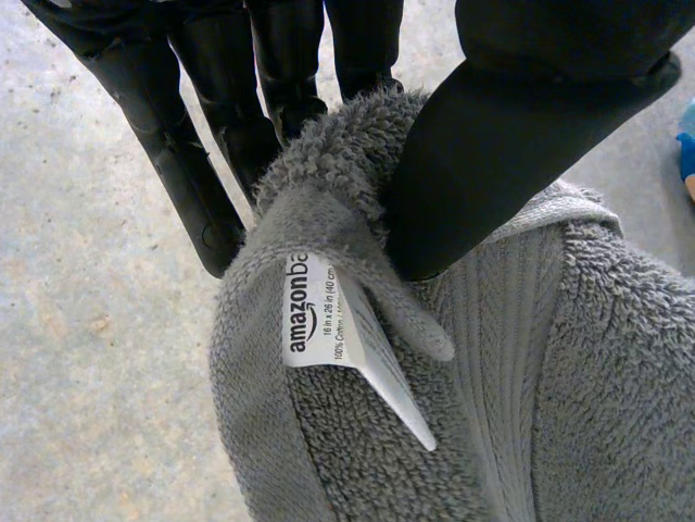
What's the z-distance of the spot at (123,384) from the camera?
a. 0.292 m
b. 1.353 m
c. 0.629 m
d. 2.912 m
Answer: c.
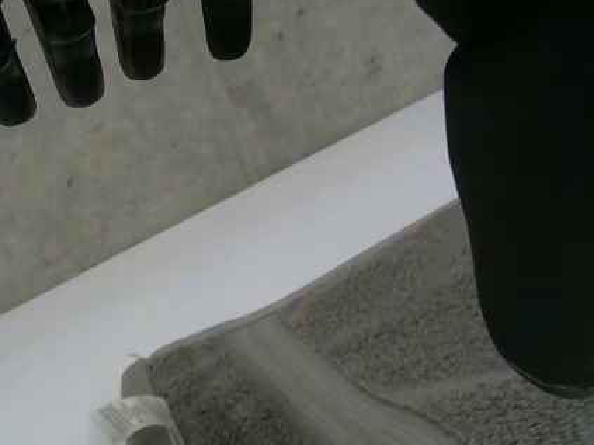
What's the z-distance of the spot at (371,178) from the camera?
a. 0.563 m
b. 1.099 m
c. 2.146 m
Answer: a.
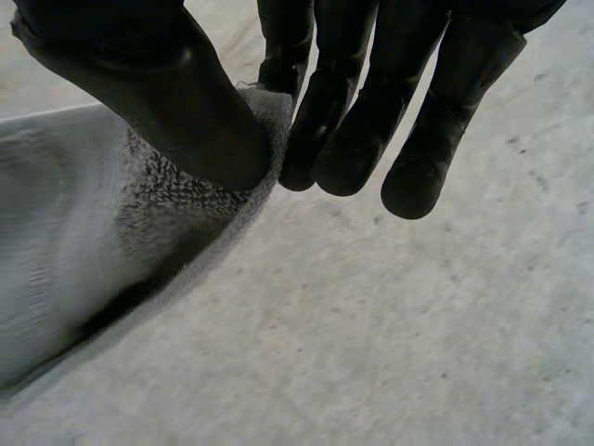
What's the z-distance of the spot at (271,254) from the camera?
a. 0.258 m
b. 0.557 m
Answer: b.
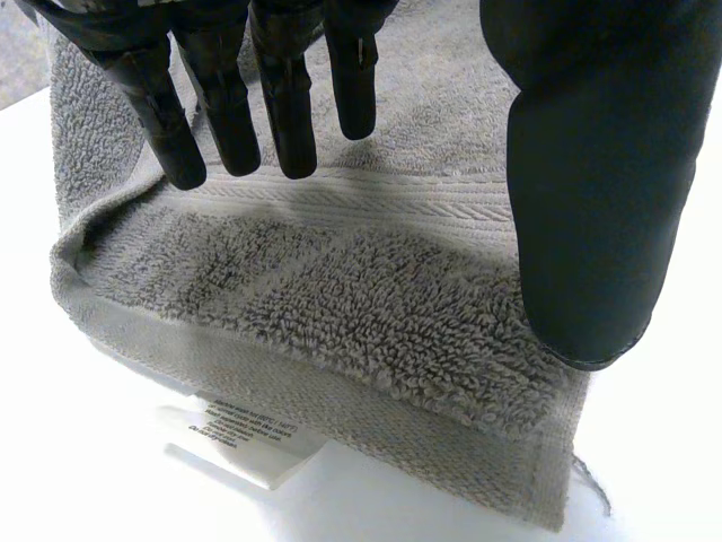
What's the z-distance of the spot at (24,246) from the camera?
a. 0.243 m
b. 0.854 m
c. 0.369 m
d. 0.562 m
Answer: a.
